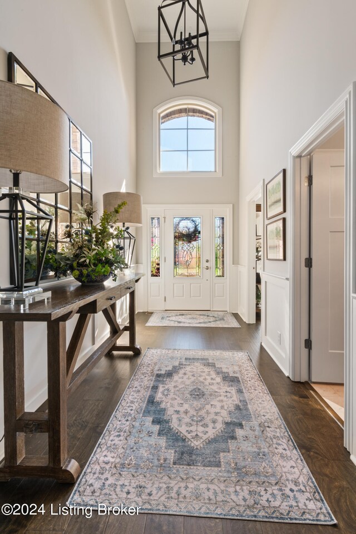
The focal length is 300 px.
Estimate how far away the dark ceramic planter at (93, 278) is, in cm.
218.8
